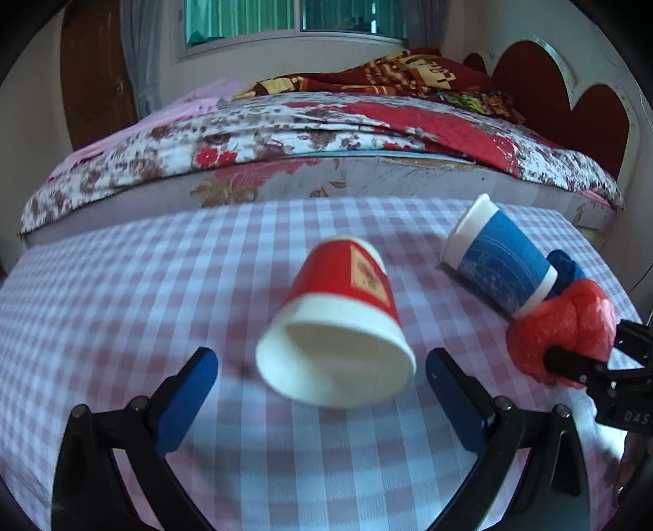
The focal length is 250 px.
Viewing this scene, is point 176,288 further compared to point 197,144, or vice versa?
point 197,144

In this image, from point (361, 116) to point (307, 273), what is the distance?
0.310 meters

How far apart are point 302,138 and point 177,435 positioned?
1.099ft

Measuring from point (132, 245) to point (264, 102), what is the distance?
46.0 centimetres

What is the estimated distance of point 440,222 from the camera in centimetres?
24.7

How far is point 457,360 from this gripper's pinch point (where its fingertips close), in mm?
93

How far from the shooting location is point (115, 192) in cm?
27.9

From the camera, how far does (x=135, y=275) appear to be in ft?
0.639

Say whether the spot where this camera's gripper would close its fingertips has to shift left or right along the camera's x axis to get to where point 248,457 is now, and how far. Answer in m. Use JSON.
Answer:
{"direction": "left", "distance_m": 0.036}

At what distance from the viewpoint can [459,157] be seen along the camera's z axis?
314 mm

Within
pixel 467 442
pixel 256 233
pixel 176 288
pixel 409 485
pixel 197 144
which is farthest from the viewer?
pixel 197 144

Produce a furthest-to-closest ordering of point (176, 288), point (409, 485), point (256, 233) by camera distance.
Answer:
point (256, 233) → point (176, 288) → point (409, 485)

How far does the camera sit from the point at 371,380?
0.114 meters

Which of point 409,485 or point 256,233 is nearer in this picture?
point 409,485

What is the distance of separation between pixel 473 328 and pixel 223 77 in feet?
5.921

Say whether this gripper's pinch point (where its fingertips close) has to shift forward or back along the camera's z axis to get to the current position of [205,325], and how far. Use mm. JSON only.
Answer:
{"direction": "forward", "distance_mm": 30}

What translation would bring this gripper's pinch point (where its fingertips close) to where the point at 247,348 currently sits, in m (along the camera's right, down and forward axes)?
(-0.045, 0.010, 0.019)

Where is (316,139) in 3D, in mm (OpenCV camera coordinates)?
(-3, -185, 297)

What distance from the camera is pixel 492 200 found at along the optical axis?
345 mm

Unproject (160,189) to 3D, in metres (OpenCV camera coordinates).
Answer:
(-0.232, -0.131, 0.296)

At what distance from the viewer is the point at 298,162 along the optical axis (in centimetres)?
30.8

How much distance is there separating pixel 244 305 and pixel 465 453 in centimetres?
17.5

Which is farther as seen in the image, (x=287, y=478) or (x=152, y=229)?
(x=152, y=229)

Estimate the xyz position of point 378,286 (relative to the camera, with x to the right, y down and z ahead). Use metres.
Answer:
(0.027, 0.004, 0.114)

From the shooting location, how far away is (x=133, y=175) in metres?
0.273

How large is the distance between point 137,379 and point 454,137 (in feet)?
1.592

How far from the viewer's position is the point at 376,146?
12.08 inches
